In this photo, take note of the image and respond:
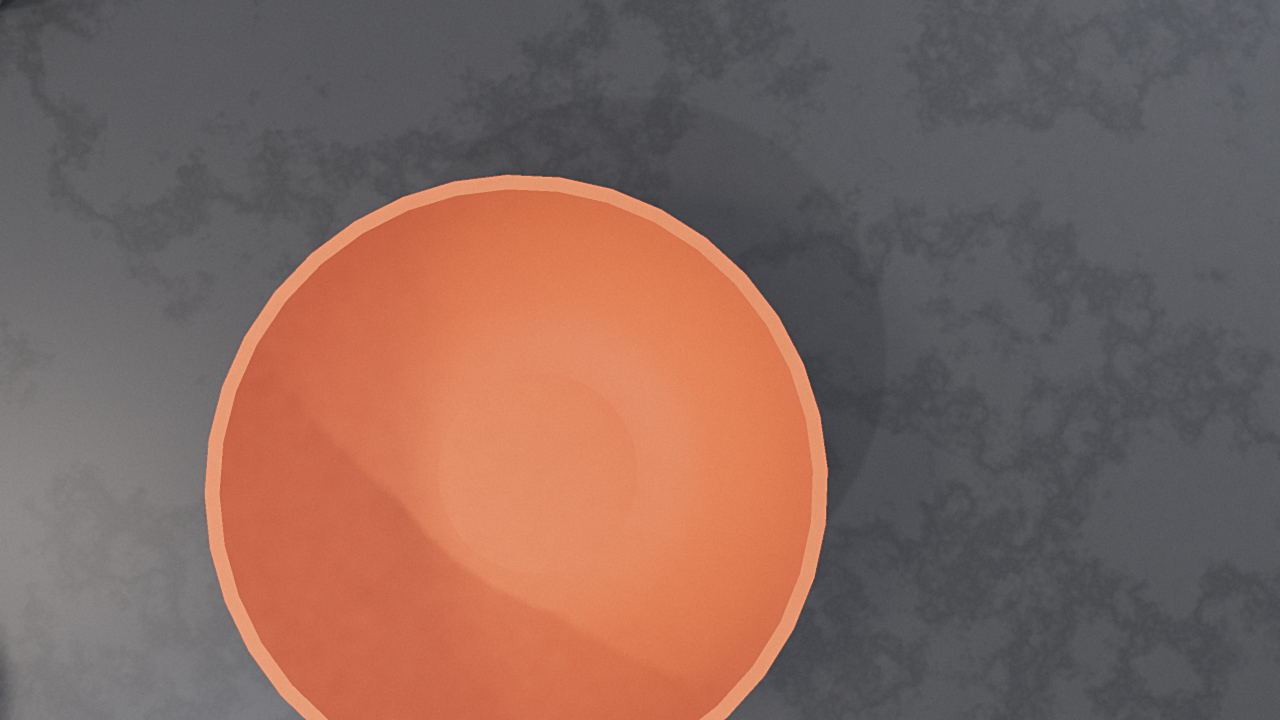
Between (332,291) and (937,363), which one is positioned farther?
(937,363)

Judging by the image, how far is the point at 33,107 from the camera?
0.267 metres

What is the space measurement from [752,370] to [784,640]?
0.059 meters

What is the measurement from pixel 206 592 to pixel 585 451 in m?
0.102

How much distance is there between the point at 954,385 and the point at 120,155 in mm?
222

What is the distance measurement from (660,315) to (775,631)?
7.8cm

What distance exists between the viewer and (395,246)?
0.227 metres

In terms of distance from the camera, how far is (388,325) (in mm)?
244

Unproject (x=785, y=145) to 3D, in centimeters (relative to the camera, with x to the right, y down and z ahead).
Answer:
(3.8, -5.5, 26.6)

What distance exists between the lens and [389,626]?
241 millimetres

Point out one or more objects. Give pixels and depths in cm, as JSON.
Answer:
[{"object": "bowl", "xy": [516, 466], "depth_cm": 25.7}]

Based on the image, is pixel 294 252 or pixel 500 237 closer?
pixel 500 237

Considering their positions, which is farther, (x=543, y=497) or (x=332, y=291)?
(x=543, y=497)

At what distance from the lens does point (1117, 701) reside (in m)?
0.257

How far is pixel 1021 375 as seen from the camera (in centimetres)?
26.2

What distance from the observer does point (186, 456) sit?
10.27 inches

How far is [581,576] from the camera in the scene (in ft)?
0.835

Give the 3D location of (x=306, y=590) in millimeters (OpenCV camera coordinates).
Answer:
(-75, 52, 231)
